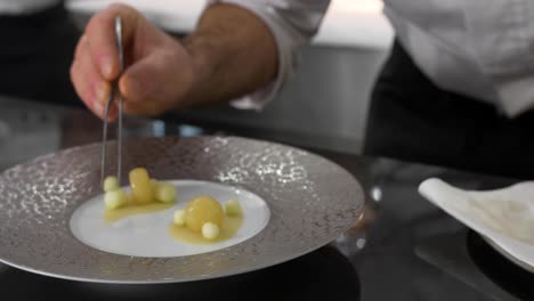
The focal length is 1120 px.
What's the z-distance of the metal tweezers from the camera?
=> roughly 88.4 cm
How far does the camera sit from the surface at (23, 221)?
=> roughly 76.8 cm
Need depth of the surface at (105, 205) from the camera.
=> roughly 80.7 cm
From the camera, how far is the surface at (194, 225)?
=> roughly 75.6 cm
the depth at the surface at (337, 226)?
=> roughly 74.2 cm
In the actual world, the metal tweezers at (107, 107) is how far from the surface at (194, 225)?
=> roughly 17.2 cm
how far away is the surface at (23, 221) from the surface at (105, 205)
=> roughly 6.5 cm
